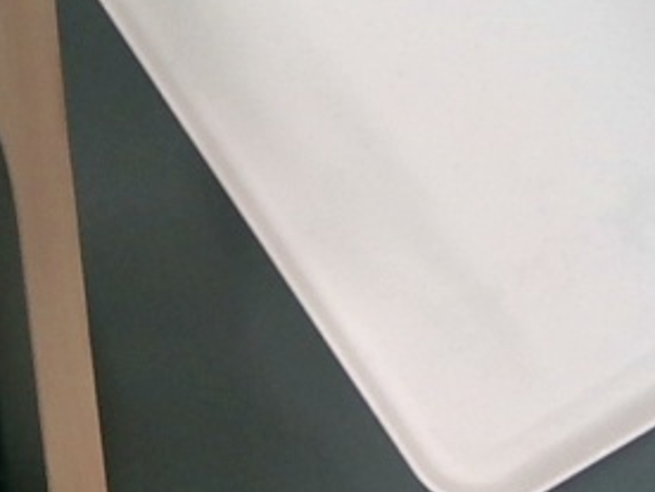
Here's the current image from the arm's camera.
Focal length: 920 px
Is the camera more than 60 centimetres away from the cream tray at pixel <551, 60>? no
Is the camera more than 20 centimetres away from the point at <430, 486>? yes
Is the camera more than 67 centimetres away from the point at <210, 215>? no
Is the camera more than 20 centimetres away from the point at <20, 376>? no
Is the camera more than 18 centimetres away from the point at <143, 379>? yes
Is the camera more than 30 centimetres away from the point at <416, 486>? yes
